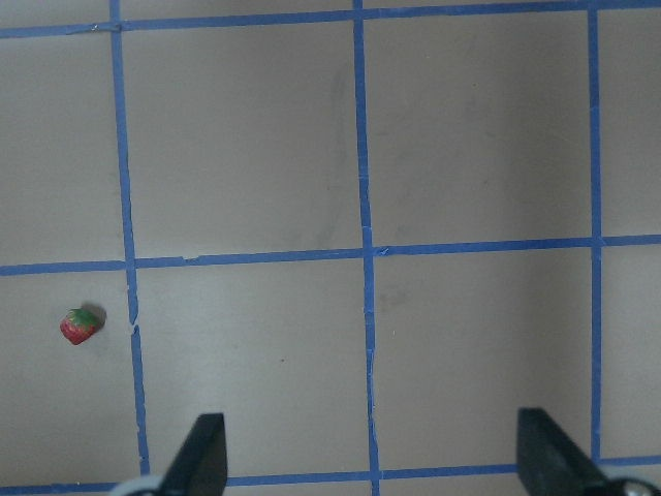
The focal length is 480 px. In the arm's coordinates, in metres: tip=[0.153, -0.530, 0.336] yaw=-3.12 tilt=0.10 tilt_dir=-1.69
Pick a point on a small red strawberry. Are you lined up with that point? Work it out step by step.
Small red strawberry: pixel (81, 322)
Where the gripper would land: (343, 303)
Error right in the picture ≈ -0.257 m
Error up in the picture ≈ -0.009 m
Picture right, in the arm's axes = (cos(yaw), sin(yaw)) = (cos(-3.12), sin(-3.12)) = (-1.000, -0.022)
Picture up, in the arm's axes = (-sin(yaw), cos(yaw)) = (0.022, -1.000)
Move = error right * picture right + error up * picture up = -0.257 * (-1.000, -0.022) + (-0.009) * (0.022, -1.000) = (0.257, 0.015) m
New position = tip + move = (0.153, -0.530) + (0.257, 0.015) = (0.410, -0.515) m
Length of the move = sqrt(0.257^2 + 0.015^2) = 0.257 m
Lined up (within 0.02 m)? 0.257 >= 0.02, so no
